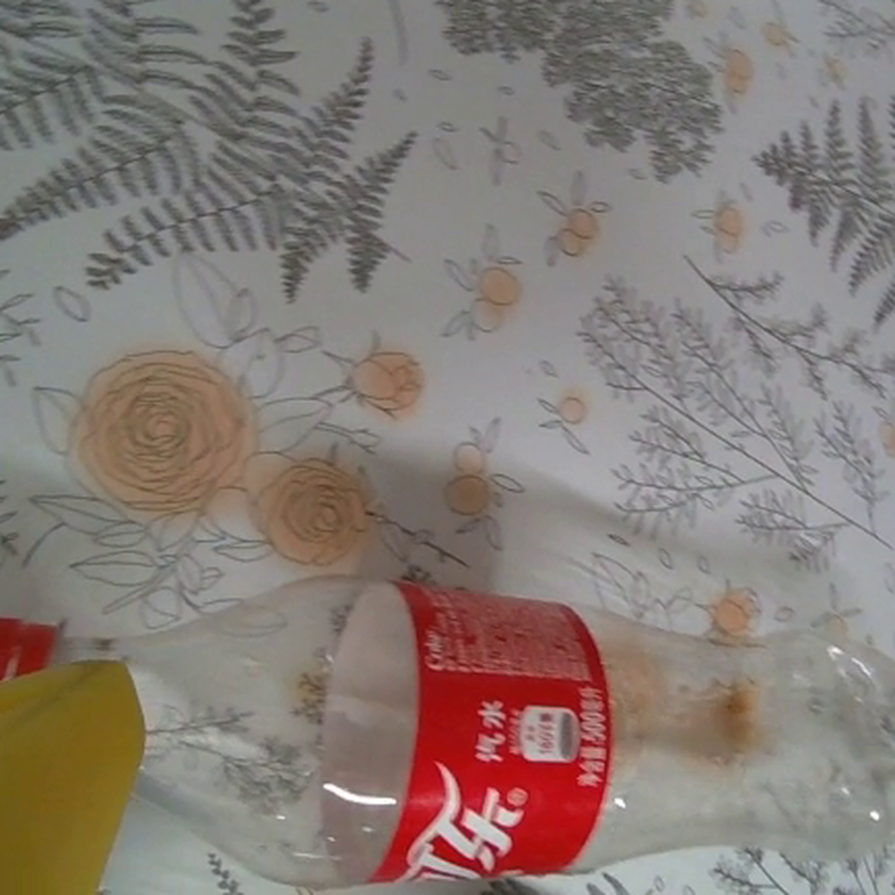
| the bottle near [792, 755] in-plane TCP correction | 0.09 m right / 0.16 m down |
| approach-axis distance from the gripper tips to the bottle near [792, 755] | 0.12 m |
